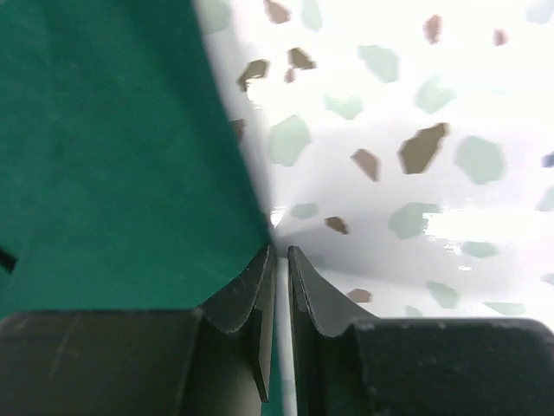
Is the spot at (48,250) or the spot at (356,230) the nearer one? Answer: Closer: the spot at (356,230)
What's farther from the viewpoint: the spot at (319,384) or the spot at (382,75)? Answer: The spot at (382,75) is the more distant one.
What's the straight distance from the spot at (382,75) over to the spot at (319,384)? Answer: It comes to 100 mm.
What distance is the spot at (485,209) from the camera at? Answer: Around 123 mm.
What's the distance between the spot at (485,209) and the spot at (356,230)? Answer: That's roughly 48 mm.
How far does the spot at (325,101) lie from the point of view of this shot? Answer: 125 mm from the camera.
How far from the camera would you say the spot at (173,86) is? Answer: Estimated at 136 mm.
